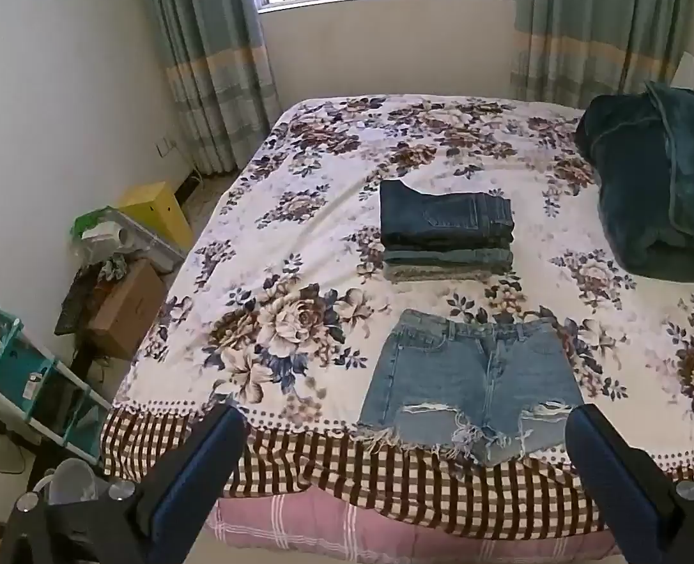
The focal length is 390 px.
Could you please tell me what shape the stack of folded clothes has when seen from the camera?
The stack of folded clothes looks roughly rectangular.

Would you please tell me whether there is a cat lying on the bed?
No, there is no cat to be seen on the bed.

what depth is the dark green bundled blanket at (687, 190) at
about 0.677 metres

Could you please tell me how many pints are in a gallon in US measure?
There are eight US pints in one US gallon.

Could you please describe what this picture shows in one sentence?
Two dark gripper fingers reach toward a bed with a floral cover, on which lie a pair of frayed denim shorts, a neat stack of folded clothes and a dark bundle of fabric, with boxes and other items on the floor to the left.

